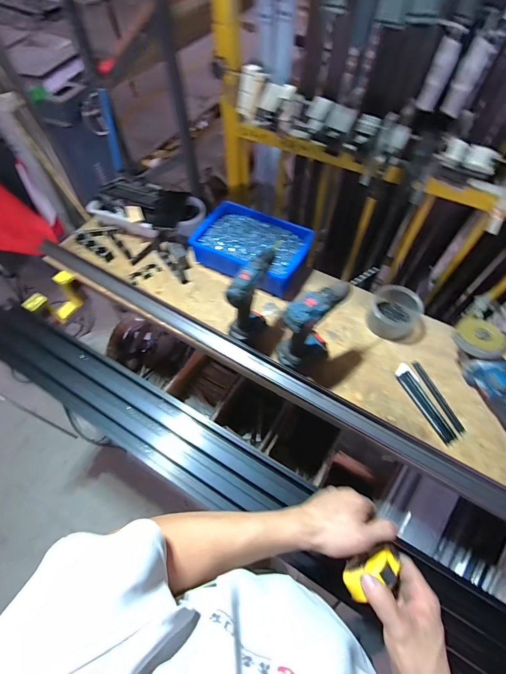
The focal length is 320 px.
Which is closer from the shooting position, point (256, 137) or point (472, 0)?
point (472, 0)

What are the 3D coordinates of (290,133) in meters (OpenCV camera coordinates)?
(0.097, -0.530, 0.830)

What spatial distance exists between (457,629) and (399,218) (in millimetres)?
978

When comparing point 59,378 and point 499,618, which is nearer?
point 499,618

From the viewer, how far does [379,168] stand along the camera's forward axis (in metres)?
0.764

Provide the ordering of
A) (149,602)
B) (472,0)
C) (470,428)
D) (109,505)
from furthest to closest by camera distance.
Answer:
(109,505)
(470,428)
(472,0)
(149,602)

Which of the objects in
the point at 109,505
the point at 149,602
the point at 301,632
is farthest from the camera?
the point at 109,505

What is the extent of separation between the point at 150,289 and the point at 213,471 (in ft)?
1.712

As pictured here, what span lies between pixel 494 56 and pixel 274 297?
0.731 meters

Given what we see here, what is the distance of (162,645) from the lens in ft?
0.690

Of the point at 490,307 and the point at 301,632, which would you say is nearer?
the point at 301,632

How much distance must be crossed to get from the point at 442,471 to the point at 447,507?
384mm

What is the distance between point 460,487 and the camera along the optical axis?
65.3 cm

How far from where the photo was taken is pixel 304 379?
738mm

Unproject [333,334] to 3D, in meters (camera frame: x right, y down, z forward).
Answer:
(0.207, -0.007, 0.815)

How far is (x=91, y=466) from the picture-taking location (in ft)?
5.072

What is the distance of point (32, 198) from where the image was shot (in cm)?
159.2

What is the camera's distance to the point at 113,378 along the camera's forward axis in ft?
2.446

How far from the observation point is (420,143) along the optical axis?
68.3cm

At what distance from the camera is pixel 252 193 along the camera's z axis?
44.87 inches

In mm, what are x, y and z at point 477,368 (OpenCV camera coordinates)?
(491, 69, 696)

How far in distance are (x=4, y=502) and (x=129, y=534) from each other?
5.828 feet

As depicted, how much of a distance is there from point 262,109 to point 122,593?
3.031 feet
